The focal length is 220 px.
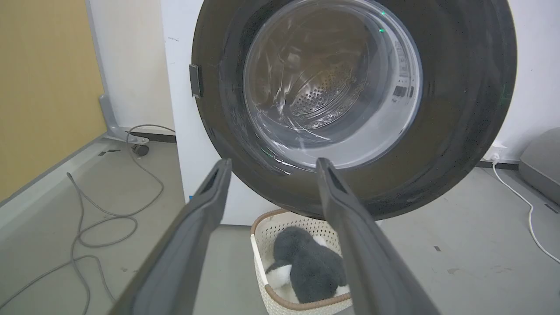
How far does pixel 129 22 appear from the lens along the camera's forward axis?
82.5 cm

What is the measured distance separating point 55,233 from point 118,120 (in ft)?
1.944

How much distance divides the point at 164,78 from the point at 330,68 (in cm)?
78.5

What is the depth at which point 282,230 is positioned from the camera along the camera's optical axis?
1.952ft

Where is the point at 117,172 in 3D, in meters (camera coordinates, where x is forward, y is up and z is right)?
(0.866, -0.081, -0.656)

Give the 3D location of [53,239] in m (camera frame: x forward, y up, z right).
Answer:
(0.590, -0.252, -0.651)

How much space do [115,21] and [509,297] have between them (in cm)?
163.5

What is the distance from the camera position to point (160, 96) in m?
0.980

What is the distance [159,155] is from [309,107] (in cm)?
80.0

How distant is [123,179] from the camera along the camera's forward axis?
837 mm

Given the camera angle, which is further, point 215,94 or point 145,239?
point 145,239

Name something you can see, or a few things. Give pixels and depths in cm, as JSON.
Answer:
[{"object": "door", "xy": [350, 88], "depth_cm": 48.7}]

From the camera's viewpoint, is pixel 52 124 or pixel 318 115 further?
pixel 52 124

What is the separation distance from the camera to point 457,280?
1.991ft

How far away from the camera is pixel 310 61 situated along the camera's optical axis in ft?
1.509

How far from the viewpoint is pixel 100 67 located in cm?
88.4

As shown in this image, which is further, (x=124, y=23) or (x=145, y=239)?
(x=124, y=23)

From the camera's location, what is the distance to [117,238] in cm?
61.9
